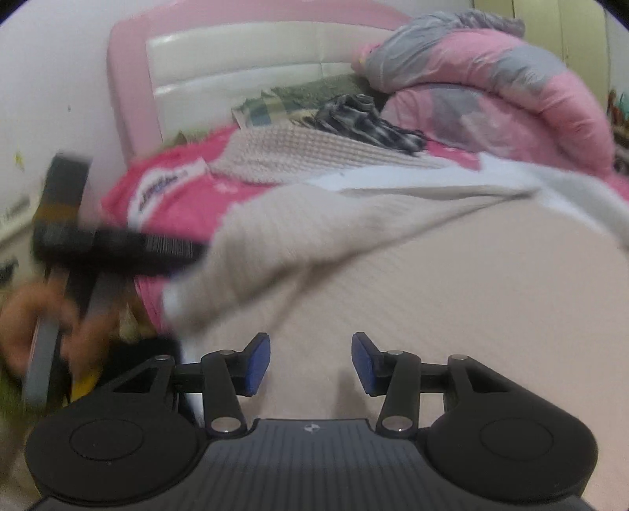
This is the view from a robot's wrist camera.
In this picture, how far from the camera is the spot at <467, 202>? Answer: 37.6 cm.
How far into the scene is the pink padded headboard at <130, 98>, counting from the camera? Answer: 67.8 cm.
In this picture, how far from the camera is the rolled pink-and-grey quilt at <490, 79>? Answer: 48.9 cm.
